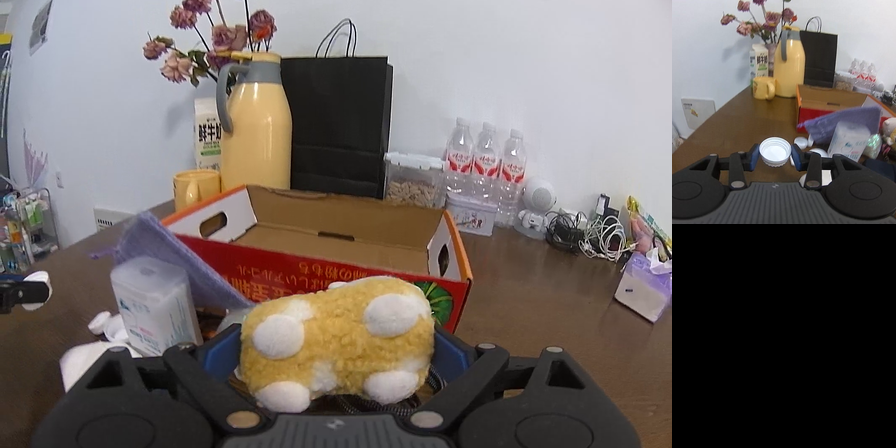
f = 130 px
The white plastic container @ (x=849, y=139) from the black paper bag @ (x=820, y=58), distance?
Just about 0.54 metres.

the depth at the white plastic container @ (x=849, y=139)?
It's 0.19 metres away.

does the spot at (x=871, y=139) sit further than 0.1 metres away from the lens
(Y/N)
Y

